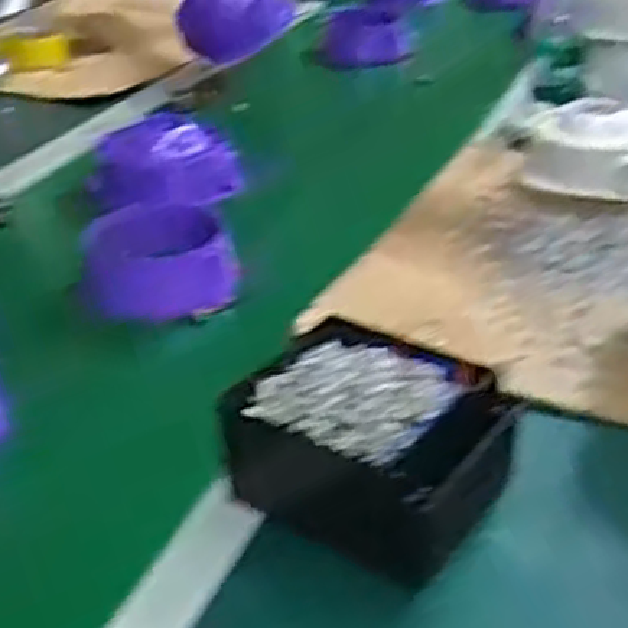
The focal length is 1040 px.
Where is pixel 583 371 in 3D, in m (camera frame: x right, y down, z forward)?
(0.191, 0.041, 0.732)

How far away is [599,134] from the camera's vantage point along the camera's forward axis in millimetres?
1037

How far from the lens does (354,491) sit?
57.0cm

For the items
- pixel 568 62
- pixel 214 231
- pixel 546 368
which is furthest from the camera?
pixel 568 62

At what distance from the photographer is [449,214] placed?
966 mm

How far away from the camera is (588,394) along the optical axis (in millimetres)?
720

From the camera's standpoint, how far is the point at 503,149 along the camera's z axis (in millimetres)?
1092

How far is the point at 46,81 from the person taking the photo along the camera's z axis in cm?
137.8

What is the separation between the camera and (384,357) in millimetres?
640

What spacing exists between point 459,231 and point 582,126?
0.208 metres

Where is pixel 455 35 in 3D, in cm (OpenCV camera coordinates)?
(22.9, -45.1, 165.1)

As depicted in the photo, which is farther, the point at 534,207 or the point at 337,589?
the point at 534,207

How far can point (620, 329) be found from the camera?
2.510 feet

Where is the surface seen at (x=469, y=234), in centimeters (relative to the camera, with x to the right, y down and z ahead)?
(14.2, -7.3, 94.0)

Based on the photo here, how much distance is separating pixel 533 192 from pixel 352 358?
1.436ft

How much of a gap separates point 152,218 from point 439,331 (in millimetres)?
260

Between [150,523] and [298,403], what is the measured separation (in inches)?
8.03

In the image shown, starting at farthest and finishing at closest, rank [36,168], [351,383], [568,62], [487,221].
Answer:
[568,62] > [36,168] > [487,221] > [351,383]

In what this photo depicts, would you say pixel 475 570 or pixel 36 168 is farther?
pixel 36 168

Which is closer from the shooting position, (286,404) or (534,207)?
(286,404)

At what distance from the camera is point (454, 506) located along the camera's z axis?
0.576 meters

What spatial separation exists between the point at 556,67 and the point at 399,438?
2.571 ft

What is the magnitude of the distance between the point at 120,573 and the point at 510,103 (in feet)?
2.526
